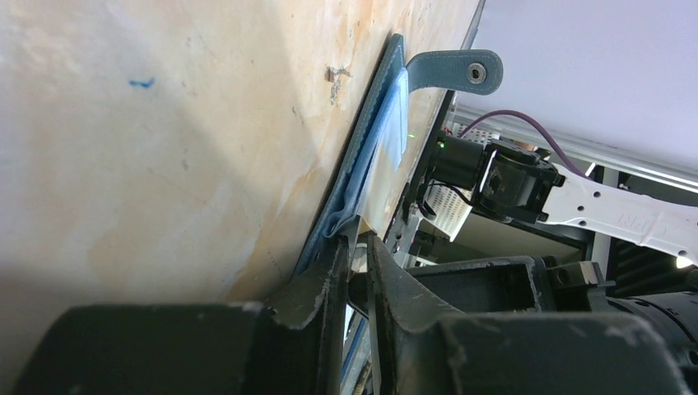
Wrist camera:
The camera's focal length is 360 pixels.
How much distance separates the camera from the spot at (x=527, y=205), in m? Approximately 0.411 m.
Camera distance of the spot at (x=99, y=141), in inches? Approximately 1.6 in.
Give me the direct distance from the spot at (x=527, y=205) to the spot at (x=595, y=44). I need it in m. approx 0.363 m
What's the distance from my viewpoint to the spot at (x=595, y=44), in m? Maybe 0.575 m.
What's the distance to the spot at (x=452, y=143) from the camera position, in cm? That's 44.8 cm.
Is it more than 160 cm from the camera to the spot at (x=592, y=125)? No
